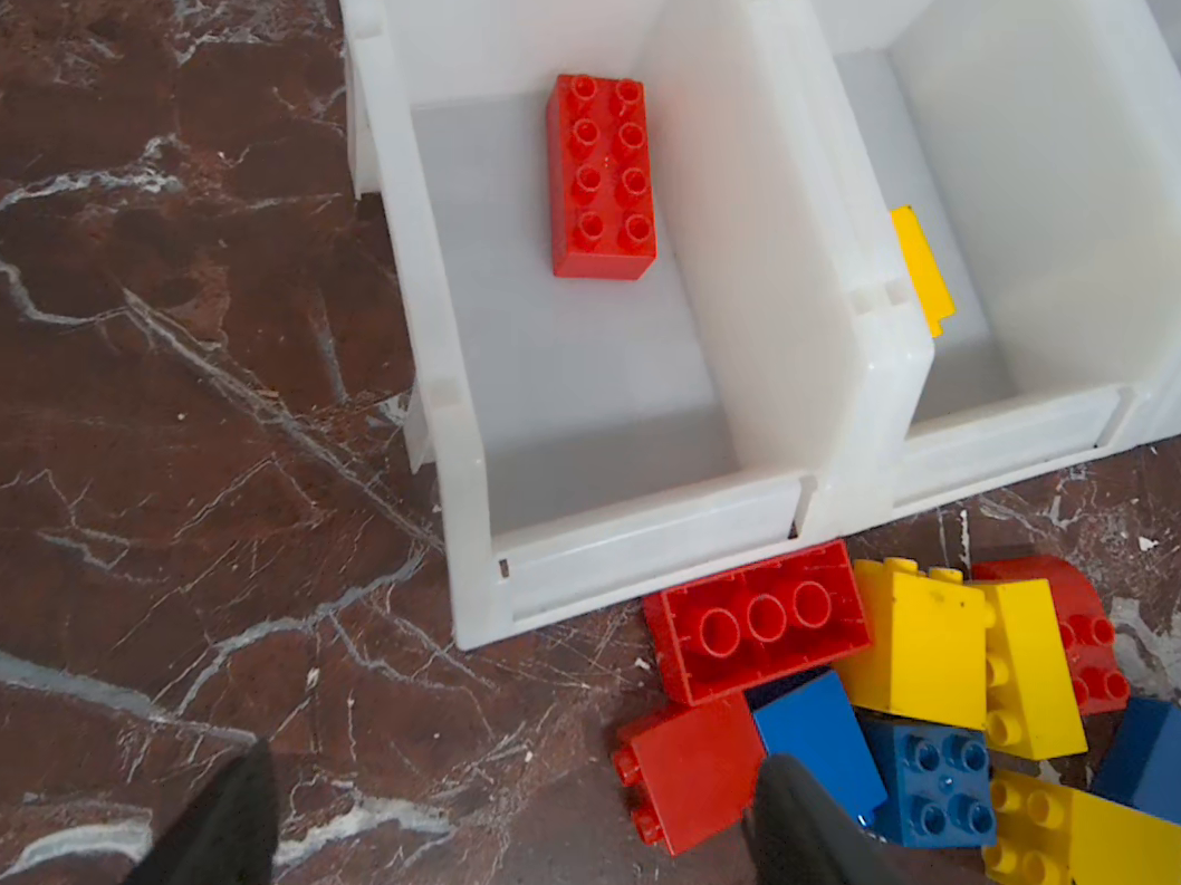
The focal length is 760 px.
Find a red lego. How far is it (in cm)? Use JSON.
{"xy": [595, 111], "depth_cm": 26.3}
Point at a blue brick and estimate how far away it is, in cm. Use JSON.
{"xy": [1175, 776], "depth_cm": 25.0}
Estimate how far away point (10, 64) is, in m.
0.250
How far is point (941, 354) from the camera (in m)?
0.290
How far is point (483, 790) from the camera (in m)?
0.224
